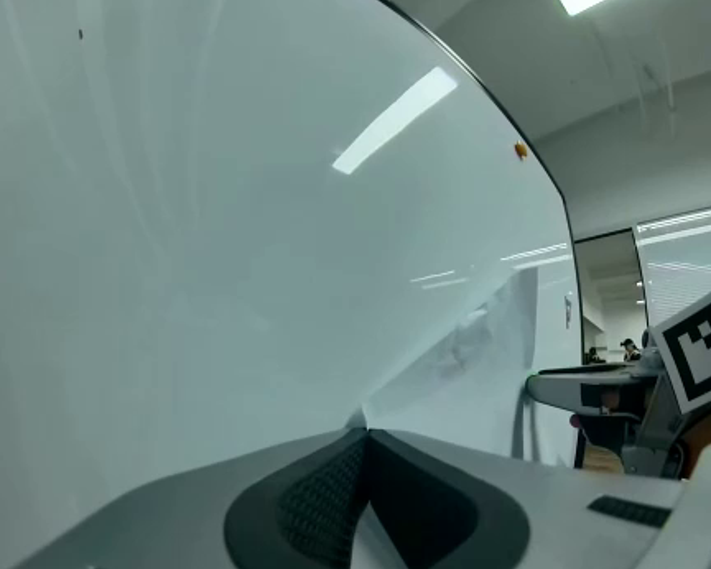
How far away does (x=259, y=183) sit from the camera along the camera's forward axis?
0.100 m

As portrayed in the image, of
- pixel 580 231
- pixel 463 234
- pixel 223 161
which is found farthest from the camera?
pixel 580 231

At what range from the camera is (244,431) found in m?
0.079

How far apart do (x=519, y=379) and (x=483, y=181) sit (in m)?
0.200

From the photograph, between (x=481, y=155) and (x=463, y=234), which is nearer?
(x=463, y=234)

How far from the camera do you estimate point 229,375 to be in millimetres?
81

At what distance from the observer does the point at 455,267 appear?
0.547ft

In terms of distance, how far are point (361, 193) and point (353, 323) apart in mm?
69

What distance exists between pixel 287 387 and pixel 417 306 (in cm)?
8.3

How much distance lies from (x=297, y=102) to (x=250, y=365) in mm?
132

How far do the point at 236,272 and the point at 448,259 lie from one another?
0.432 feet

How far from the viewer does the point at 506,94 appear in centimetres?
175.1

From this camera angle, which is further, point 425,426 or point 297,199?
point 425,426

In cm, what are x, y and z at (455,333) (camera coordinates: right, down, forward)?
(6.6, 3.2, 15.5)

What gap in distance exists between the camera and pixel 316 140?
121 mm

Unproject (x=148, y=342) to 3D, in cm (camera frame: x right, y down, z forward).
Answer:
(-6.9, 1.8, 6.9)

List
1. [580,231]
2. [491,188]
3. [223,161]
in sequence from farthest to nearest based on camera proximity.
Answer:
[580,231] > [491,188] > [223,161]

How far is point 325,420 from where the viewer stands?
96mm

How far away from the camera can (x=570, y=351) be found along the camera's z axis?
34.8cm

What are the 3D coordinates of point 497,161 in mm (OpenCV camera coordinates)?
(170, -153, 263)

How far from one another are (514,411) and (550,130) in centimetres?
312.5

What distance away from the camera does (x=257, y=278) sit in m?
0.094

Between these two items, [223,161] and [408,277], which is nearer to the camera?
[223,161]
